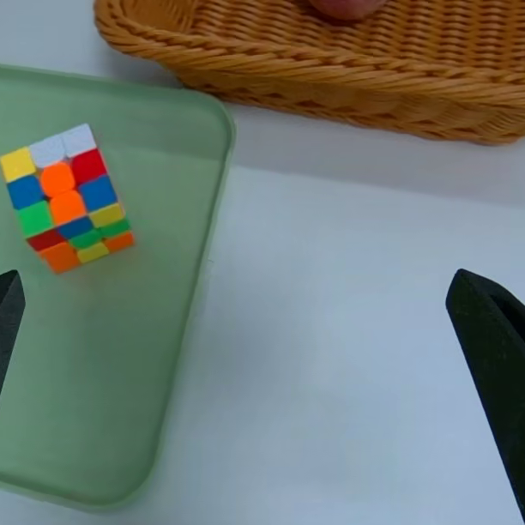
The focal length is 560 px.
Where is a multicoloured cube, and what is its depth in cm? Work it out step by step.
Position in the image: (72, 217)
Opposite edges: (41, 141), (88, 261)
Apparent span = sqrt((88 - 41)**2 + (261 - 141)**2) = 129 px
Physical span ~ 7.4 cm
Depth = focal length * physical span / apparent span = 560 * 7.4 / 129 = 32.1 cm
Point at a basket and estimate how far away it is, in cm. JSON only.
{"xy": [479, 71], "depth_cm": 26.6}
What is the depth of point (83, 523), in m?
0.309
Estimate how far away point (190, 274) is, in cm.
34.4
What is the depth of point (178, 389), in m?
0.326
